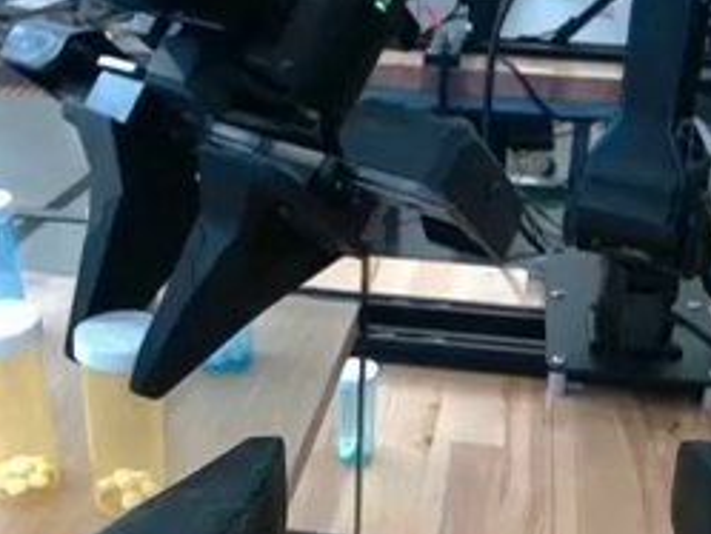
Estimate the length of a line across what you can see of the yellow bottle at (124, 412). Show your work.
True size: about 2.3 cm
Edges: (83, 418), (160, 407)
Size in pixels = sqrt((160 - 83)^2 + (418 - 407)^2) = 78 px
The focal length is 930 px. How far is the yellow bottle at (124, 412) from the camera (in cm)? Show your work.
Distance from the camera = focal length * true size / size in pixels = 930 * 2.3 / 78 = 27.4 cm
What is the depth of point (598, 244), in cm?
62.2
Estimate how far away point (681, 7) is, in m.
0.54
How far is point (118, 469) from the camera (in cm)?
29.1
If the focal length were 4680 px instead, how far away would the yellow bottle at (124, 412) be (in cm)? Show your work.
Distance from the camera = focal length * true size / size in pixels = 4680 * 2.3 / 78 = 138.0 cm
